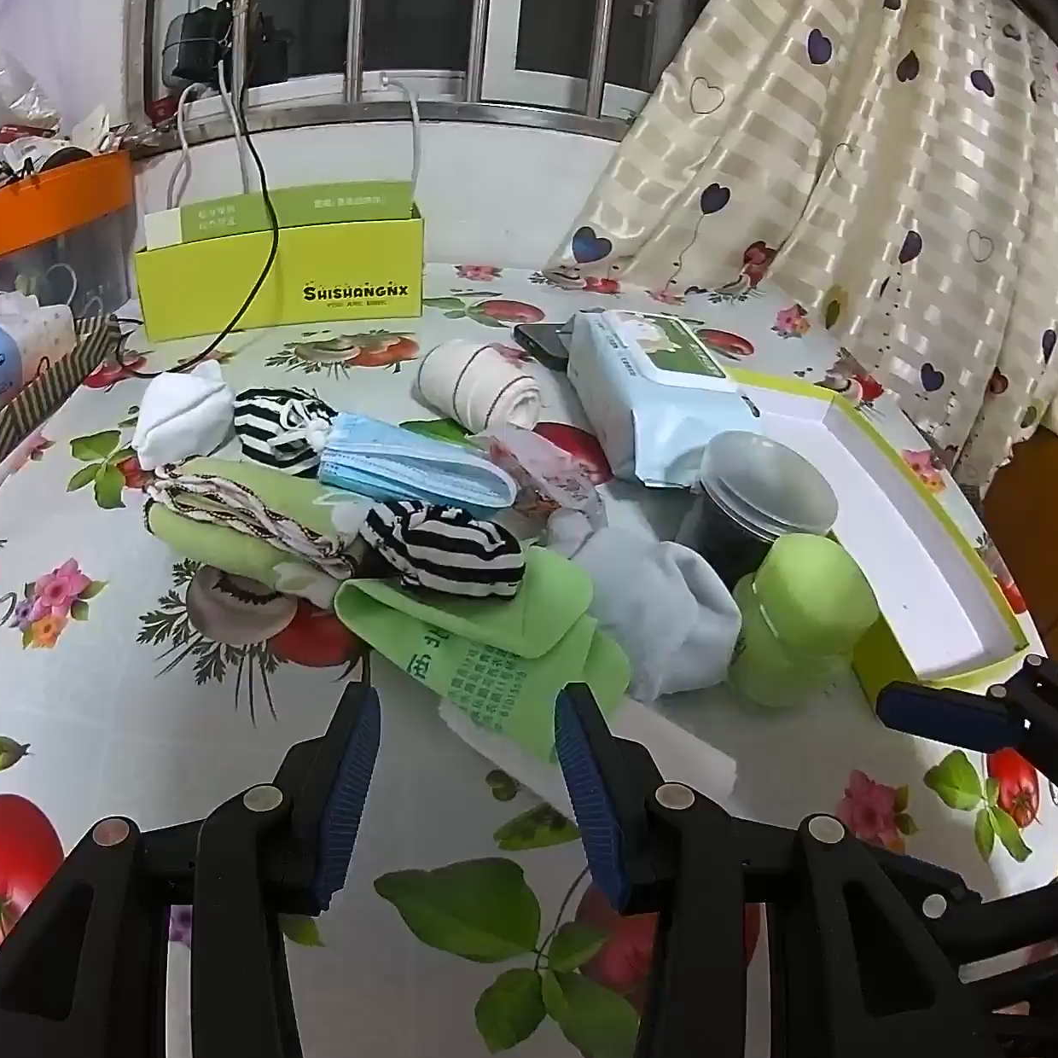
**Could you estimate how far the green cloth at pixel (x=509, y=649) is from the camera? Give it in cm.**
~16.6 cm

**In terms of depth, which comes first from the camera: the lime box at pixel (x=286, y=282) or the blue face mask at pixel (x=414, y=474)?**
the blue face mask

**What size is the cream roll at pixel (x=479, y=389) along its longest edge? Give it in cm.**
~7.8 cm

**Tell me the distance between the camera and the cream roll at pixel (x=479, y=389). Give it in cm.**
~28.0 cm

